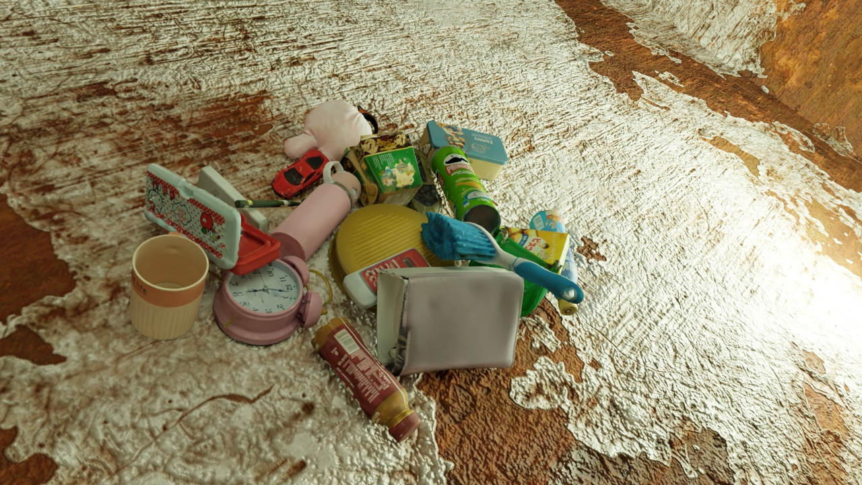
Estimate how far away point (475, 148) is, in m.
1.21
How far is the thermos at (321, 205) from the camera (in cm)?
95.0
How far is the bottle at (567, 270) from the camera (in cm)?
110.0
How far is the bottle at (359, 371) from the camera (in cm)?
79.3
